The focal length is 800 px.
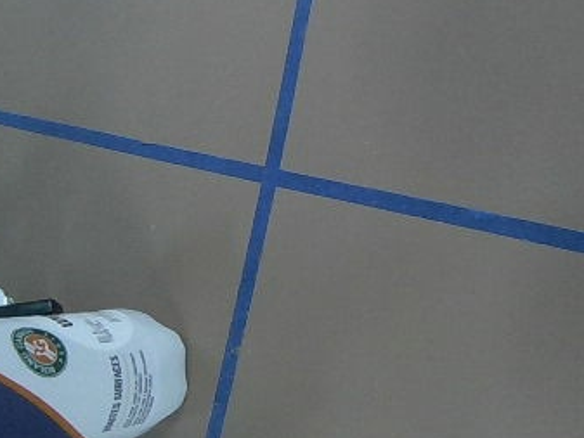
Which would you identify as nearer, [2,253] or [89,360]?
[89,360]

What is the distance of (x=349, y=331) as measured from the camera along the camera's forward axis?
43.6 centimetres

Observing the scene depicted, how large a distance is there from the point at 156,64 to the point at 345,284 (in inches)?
7.52

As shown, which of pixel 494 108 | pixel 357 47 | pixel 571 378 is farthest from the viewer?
pixel 357 47

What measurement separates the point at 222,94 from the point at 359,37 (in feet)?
0.30

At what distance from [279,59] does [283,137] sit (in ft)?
0.15

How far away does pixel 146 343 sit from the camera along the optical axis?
444 millimetres

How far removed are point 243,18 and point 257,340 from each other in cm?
19.2

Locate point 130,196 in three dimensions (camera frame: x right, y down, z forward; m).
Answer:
(-0.103, -0.014, 0.513)

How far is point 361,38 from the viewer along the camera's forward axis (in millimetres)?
444

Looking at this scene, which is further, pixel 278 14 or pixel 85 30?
pixel 85 30

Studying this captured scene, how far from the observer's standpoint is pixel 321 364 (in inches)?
17.42

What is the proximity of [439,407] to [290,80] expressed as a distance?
20.1 cm

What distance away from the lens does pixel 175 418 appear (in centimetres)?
48.6

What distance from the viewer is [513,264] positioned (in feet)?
1.30

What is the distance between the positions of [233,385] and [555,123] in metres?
0.23

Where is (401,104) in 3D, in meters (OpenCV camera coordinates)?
(0.059, -0.062, 0.430)

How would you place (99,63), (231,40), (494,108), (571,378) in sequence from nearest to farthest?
(571,378), (494,108), (231,40), (99,63)

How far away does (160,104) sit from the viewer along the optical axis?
19.93 inches

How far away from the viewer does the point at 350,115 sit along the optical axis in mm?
444

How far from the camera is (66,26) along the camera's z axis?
1.799 feet

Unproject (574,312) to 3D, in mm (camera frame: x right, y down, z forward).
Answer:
(136, 45, 382)

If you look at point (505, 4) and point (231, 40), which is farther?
point (231, 40)
